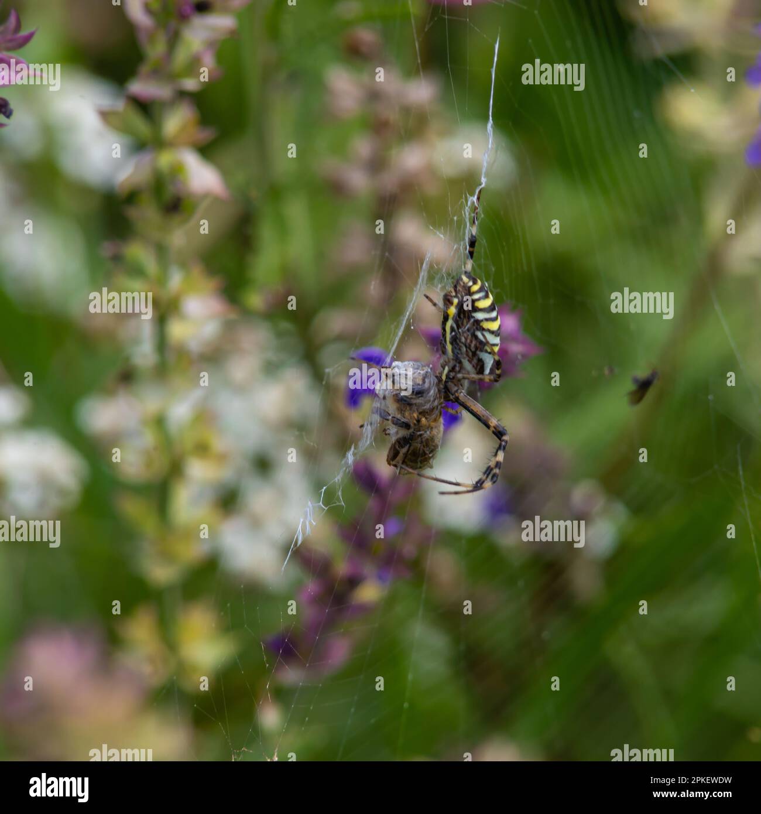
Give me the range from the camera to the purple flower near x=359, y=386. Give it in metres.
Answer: 0.170 m
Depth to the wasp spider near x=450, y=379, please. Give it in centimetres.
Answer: 17.4 cm
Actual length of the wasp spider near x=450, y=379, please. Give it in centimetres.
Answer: 4.1 cm
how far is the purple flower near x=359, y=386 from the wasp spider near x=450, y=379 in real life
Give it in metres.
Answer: 0.014 m
